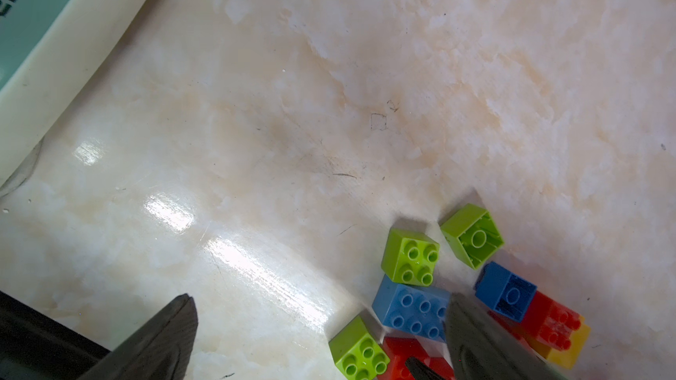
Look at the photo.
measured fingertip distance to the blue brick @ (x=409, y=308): 13.0 cm
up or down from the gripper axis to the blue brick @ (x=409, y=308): down
